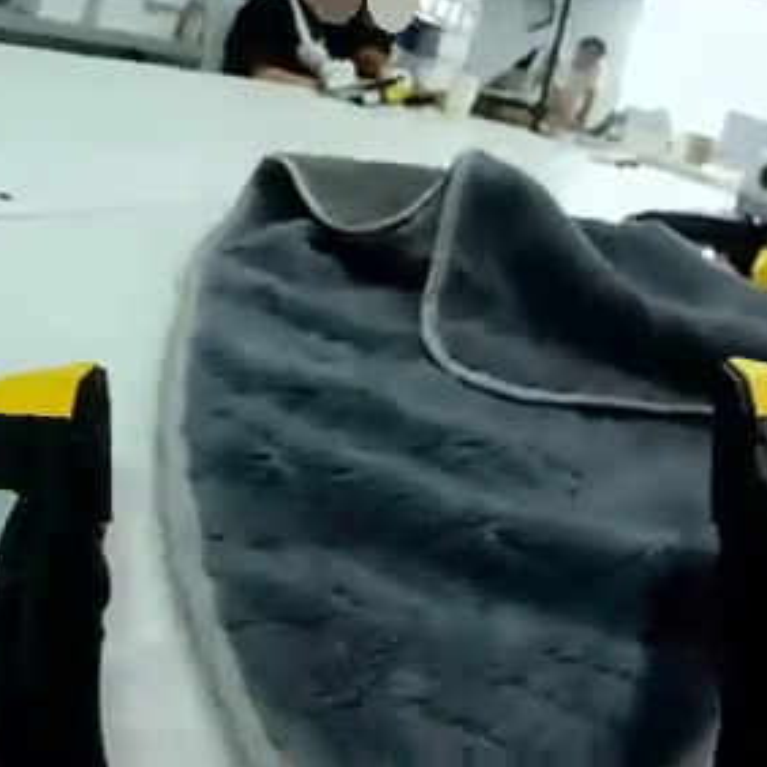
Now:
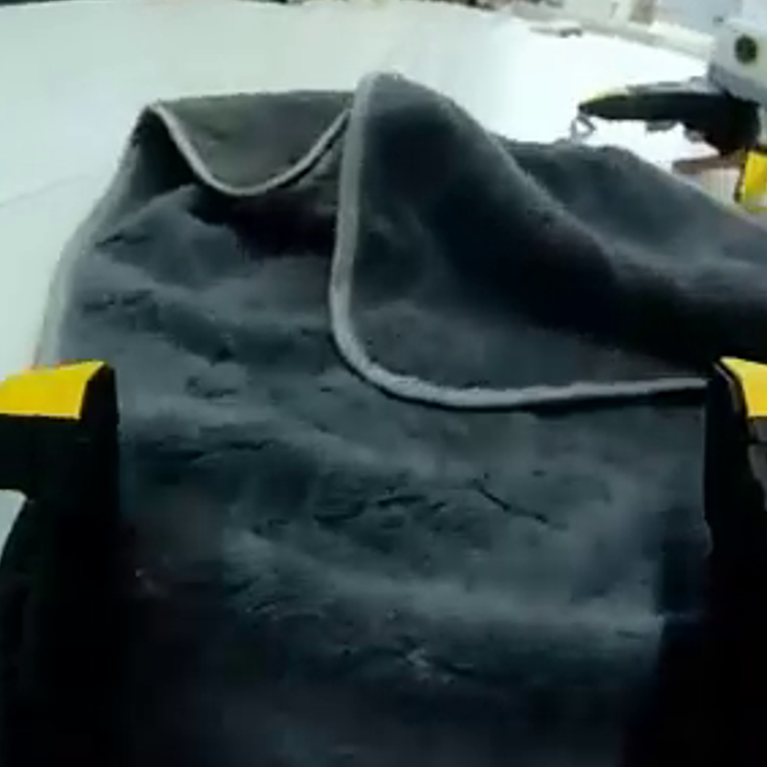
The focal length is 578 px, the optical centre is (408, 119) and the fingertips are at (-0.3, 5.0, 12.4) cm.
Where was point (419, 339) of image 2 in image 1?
[491, 348]
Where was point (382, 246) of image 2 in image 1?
[466, 280]
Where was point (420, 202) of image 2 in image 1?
[499, 251]
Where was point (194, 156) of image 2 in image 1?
[310, 197]
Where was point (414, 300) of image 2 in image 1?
[488, 322]
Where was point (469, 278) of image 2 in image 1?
[533, 313]
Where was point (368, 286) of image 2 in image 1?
[453, 307]
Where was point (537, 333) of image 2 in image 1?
[585, 359]
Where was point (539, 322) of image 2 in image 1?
[588, 352]
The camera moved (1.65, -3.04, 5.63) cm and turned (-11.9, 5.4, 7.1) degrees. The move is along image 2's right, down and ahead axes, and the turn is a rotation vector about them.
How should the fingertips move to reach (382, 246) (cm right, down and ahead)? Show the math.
Same point in image 1: (466, 280)
Lens distortion: small
Corrected for the turn = (466, 280) rotated by (11.9, -5.4, -7.1) degrees = (422, 151)
Parallax in y = 151 - 246 = -95 px
Pixels from centre = 151 - 119 = 32 px
Depth = (focal length * move down - pixels from centre * move ahead) / parallax = (578 * (-3.04) - 32 * 5.63) / (-95) = (-1757.12 - 180.16) / (-95) = -1937.28 / (-95) = 20.4 cm
Right of the camera = (x - centre x) * depth / focal length = (382 - 408) * 20.4 / 578 = -0.9 cm
Down from the camera = (y - centre y) * depth / focal length = (246 - 119) * 20.4 / 578 = 4.5 cm
Offset = (right, down, depth) - fingertips = (-0.9, 4.5, 20.4) - (-0.3, 5.0, 12.4) = (-0.6, -0.5, 8.0) cm
Between the fingers? no
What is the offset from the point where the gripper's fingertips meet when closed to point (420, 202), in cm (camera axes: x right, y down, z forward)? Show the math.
Same point in image 1: (499, 251)
Lens distortion: small
Corrected for the turn = (499, 251) rotated by (11.9, -5.4, -7.1) degrees = (450, 120)
Parallax in y = 120 - 202 = -82 px
Pixels from centre = 120 - 119 = 1 px
Depth = (focal length * move down - pixels from centre * move ahead) / parallax = (578 * (-3.04) - 1 * 5.63) / (-82) = (-1757.12 - 5.63) / (-82) = -1762.75 / (-82) = 21.5 cm
Right of the camera = (x - centre x) * depth / focal length = (420 - 408) * 21.5 / 578 = 0.4 cm
Down from the camera = (y - centre y) * depth / focal length = (202 - 119) * 21.5 / 578 = 3.1 cm
Offset = (right, down, depth) - fingertips = (0.4, 3.1, 21.5) - (-0.3, 5.0, 12.4) = (0.7, -1.9, 9.1) cm
Between the fingers? no
